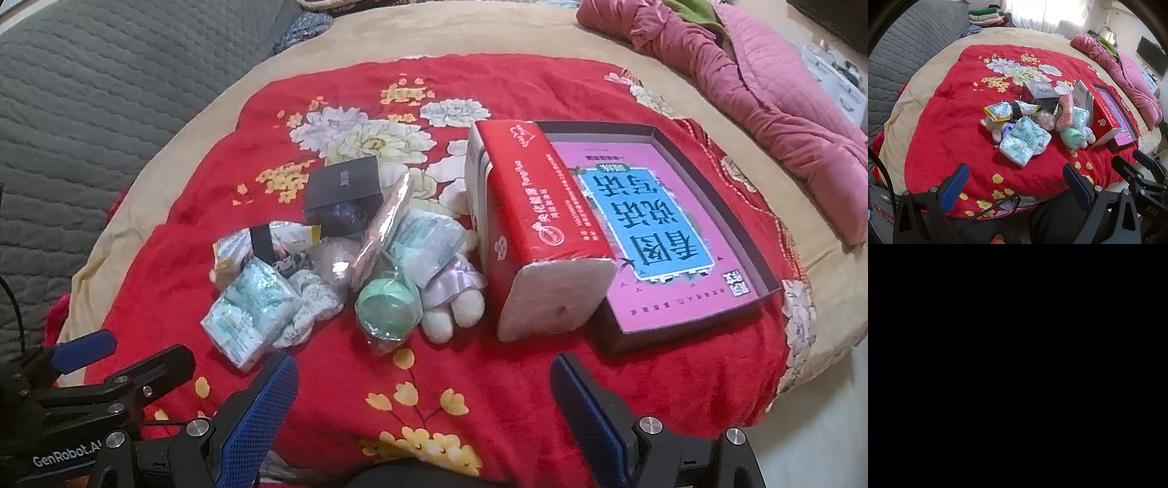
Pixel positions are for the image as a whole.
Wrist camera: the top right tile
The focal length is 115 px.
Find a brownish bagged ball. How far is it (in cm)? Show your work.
Position in the image: (1046, 120)
Opposite edges: (1036, 112), (1054, 127)
Span in pixels = √((1054 - 1036)² + (127 - 112)²) = 23 px
Actual span ≈ 5.3 cm
Distance from the camera = focal length · actual span / span in pixels = 115 · 5.3 / 23 = 26.5 cm
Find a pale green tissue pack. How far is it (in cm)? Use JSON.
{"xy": [1024, 141], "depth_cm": 20.0}
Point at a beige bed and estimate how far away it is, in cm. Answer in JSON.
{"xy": [930, 74], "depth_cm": 35.7}
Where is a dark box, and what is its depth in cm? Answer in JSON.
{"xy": [1041, 92], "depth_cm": 25.9}
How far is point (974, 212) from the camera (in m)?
0.17
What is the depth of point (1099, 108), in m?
0.23
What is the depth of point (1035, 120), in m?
0.25
